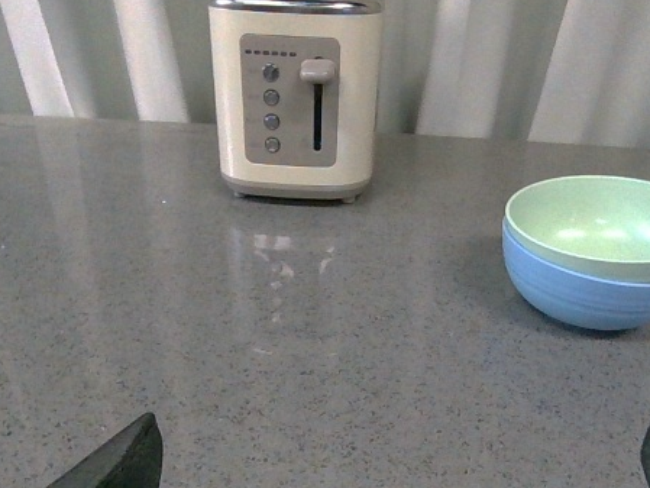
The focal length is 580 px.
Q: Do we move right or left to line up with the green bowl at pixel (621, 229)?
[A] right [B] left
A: A
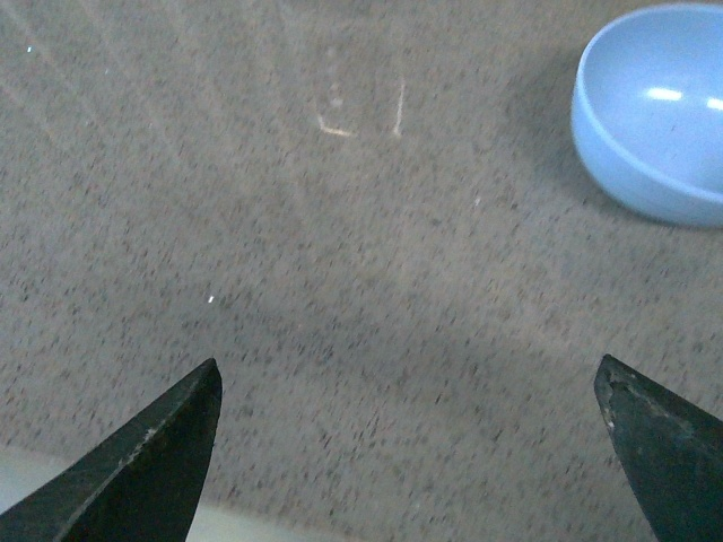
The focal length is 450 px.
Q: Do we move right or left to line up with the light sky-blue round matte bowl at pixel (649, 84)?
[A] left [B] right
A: B
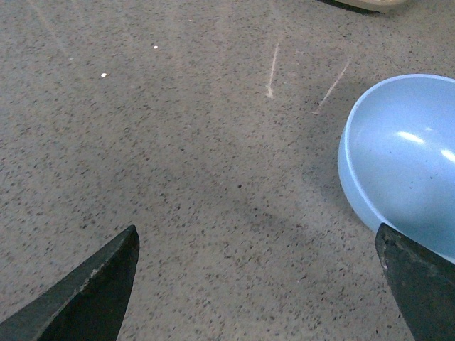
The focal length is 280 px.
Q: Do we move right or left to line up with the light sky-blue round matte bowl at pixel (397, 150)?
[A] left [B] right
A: B
